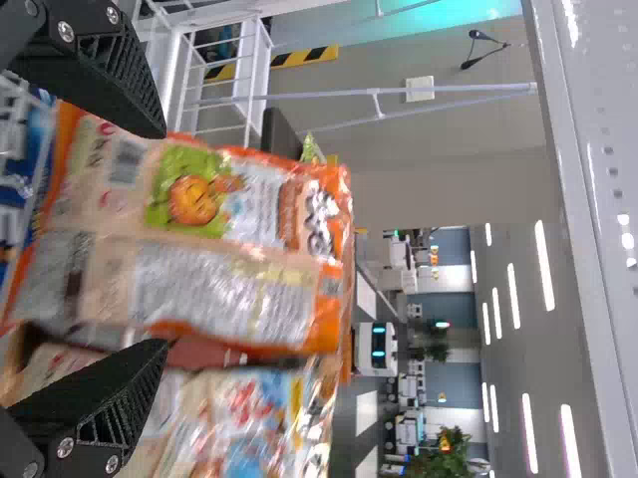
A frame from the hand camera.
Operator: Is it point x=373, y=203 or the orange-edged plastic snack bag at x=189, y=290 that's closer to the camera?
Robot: the orange-edged plastic snack bag at x=189, y=290
